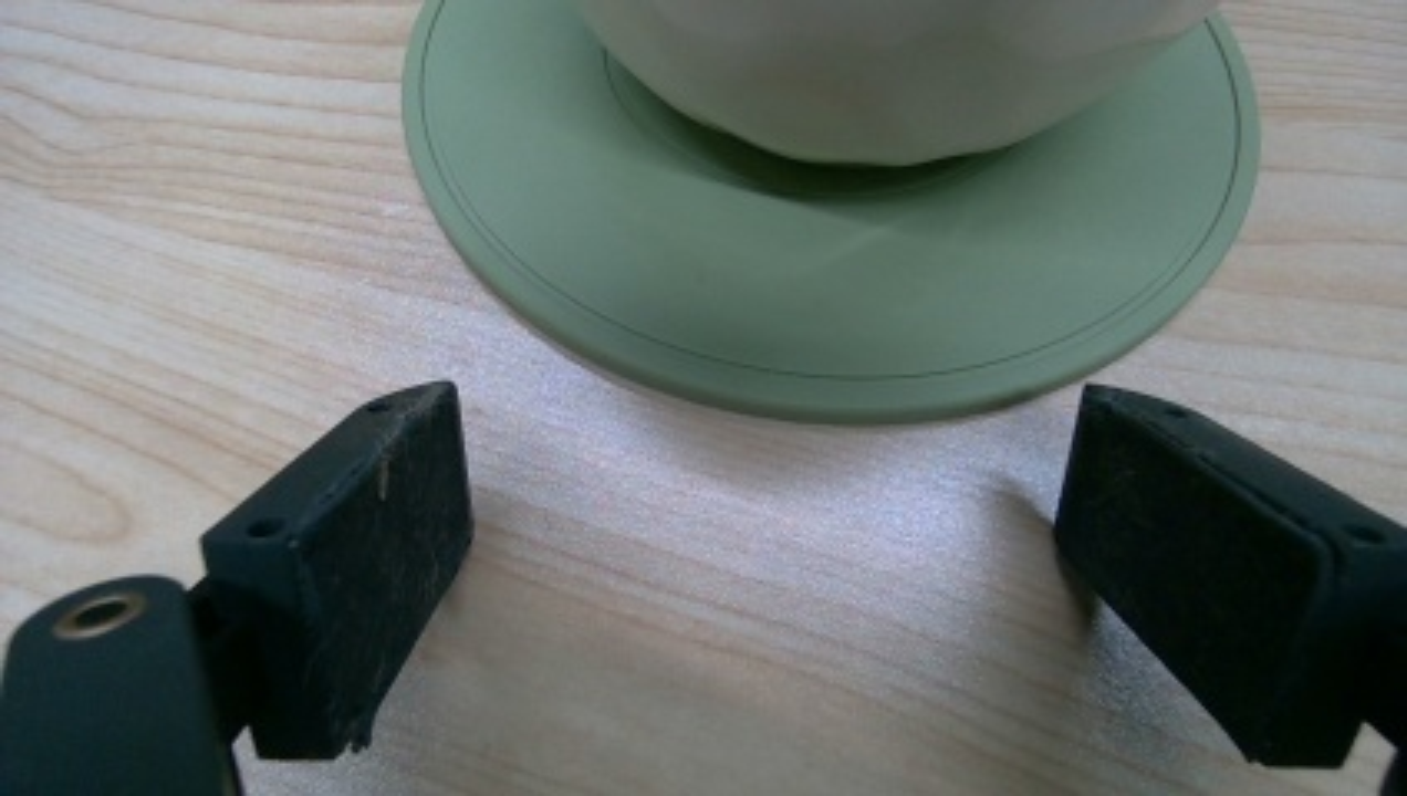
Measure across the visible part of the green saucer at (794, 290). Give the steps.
Real span ≈ 13.5 cm
Edge pixels: (432, 203), (1235, 227)
Span in pixels = sqrt((1235 - 432)^2 + (227 - 203)^2) = 803 px
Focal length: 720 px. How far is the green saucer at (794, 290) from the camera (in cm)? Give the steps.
Depth = focal length * real span / span in pixels = 720 * 13.5 / 803 = 12.1 cm
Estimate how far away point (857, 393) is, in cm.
10.6
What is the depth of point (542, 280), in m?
0.115
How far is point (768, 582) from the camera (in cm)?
9.7
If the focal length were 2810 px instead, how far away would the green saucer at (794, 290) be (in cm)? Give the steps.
Depth = focal length * real span / span in pixels = 2810 * 13.5 / 803 = 47.2 cm
